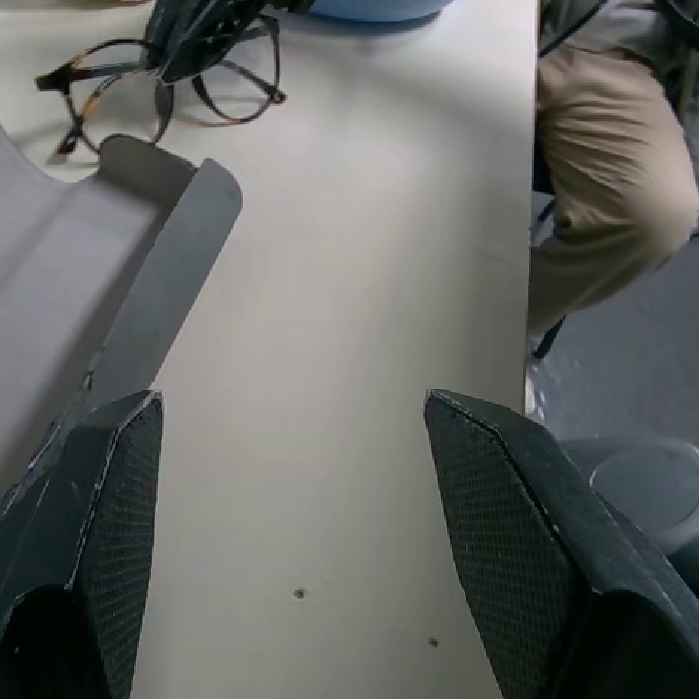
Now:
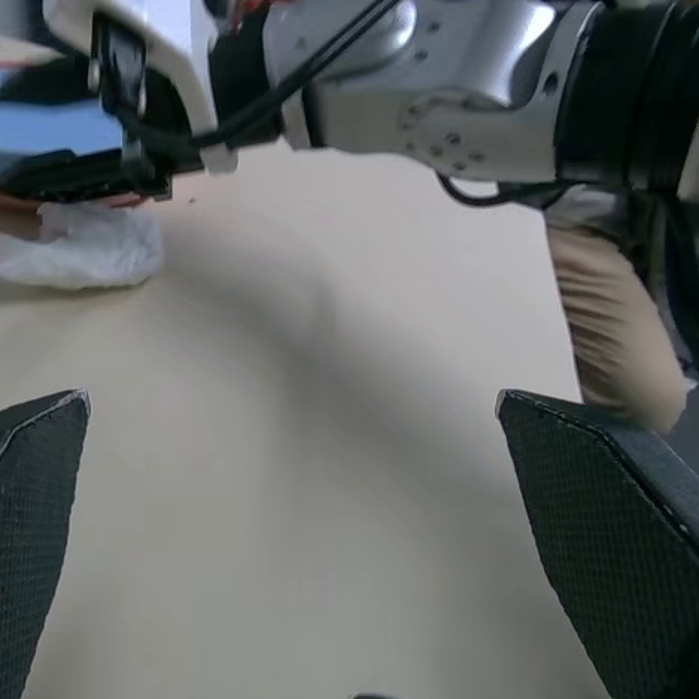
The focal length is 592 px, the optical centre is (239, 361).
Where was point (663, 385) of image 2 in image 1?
[678, 202]
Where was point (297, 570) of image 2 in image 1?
[258, 175]
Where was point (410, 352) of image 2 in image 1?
[381, 64]
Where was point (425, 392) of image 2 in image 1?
[389, 89]
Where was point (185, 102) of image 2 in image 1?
out of view
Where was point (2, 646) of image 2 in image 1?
on the gripper
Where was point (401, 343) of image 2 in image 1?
[374, 58]
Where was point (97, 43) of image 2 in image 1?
out of view
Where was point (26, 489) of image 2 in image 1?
on the gripper
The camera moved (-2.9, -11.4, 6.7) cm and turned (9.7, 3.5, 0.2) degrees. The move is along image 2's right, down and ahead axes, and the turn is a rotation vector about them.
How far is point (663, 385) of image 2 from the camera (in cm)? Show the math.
In image 1: (678, 202)
Lens distortion: too large to triangulate
Estimated depth ≈ 83.5 cm
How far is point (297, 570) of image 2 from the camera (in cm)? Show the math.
In image 1: (258, 175)
Lens distortion: small
Corrected for the turn = (258, 175) rotated by (-9.7, -3.5, -0.2) degrees = (221, 281)
Disparity in y = 281 - 570 = -289 px
Pixels from centre = 281 - 361 = -80 px
Depth = (focal length × move down - pixels from centre × move ahead) / disparity = (592 × (-11.4) - (-80) × 6.7) / (-289) = (-6748.8 - (-536)) / (-289) = -6212.8 / (-289) = 21.5 cm
